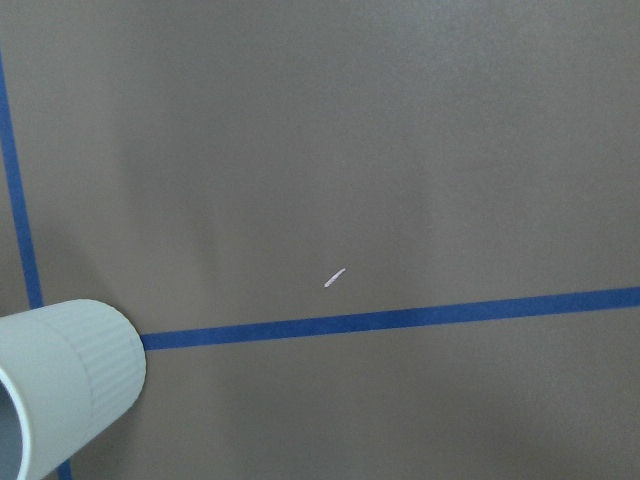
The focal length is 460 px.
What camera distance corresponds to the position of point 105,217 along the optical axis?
0.910ft

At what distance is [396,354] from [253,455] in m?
0.10

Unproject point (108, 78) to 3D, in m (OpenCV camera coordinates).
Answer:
(-0.125, -0.094, 0.271)

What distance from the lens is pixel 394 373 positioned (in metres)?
0.26

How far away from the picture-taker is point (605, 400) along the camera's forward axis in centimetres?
23.8

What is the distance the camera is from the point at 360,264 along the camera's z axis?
0.25 metres

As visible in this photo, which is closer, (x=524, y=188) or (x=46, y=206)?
(x=524, y=188)

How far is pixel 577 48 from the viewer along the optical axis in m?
0.23

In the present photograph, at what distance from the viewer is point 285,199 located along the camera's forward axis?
25.9cm

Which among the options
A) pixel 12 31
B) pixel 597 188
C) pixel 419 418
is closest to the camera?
pixel 597 188

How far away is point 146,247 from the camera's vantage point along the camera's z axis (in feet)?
0.90

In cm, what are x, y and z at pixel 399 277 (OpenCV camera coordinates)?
(4.3, 2.1, 25.1)

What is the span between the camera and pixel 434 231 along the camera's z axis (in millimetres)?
247

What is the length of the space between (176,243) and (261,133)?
0.08 m

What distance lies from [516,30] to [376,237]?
12.7 centimetres

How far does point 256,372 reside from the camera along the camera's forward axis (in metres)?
0.27

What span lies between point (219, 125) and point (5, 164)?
5.56 inches

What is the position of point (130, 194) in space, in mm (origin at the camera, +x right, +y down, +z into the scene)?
(-113, -26, 274)

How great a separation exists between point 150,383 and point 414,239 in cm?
17.9

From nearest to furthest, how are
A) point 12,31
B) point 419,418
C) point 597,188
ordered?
point 597,188 < point 419,418 < point 12,31

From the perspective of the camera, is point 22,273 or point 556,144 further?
point 22,273

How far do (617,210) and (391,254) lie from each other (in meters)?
0.12
